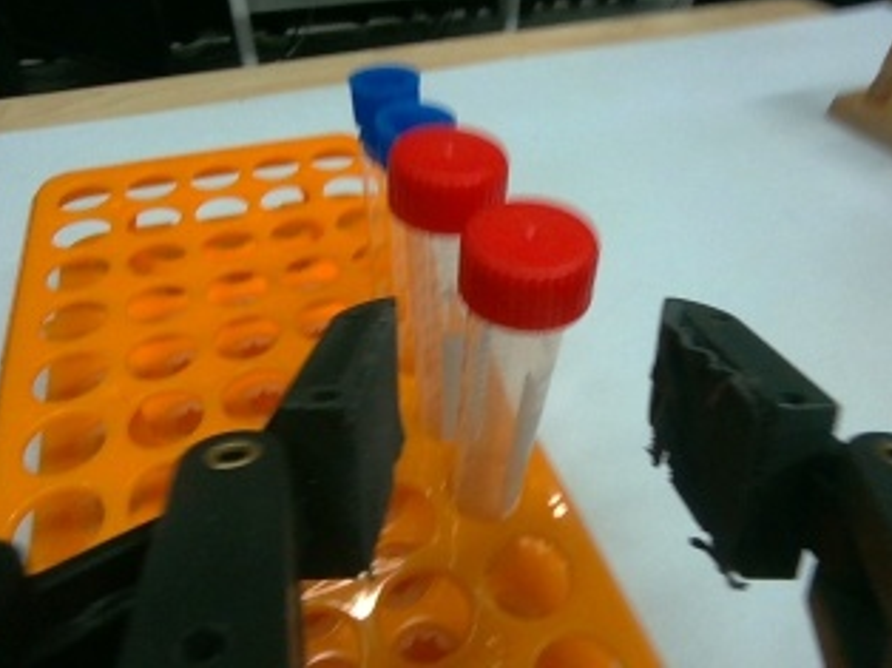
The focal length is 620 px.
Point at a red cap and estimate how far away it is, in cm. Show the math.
Location: (526, 248)
Endpoints: (461, 265), (595, 265)
Size in the image = 595 - 461 = 134 px
Real size ≈ 1.9 cm
Distance from the camera = focal length * real size / size in the image = 620 * 1.9 / 134 = 8.8 cm
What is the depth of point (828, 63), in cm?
47.6
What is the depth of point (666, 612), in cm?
17.2
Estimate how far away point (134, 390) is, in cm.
15.9
